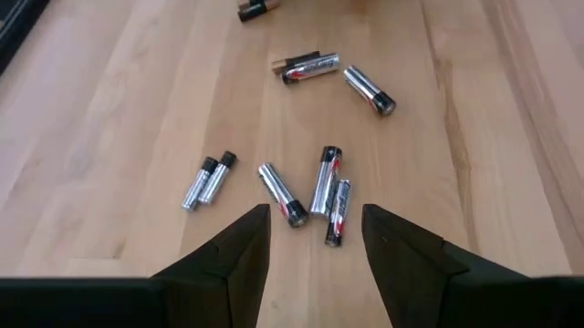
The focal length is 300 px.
1. Is the silvery battery at pixel (323, 196) located at a straight-line distance greater than 6 cm from the gripper's fingertips?
yes
2. Would translating the silver-and-black battery at pixel (293, 210) in the image's +x direction increase its horizontal distance from the gripper?
no
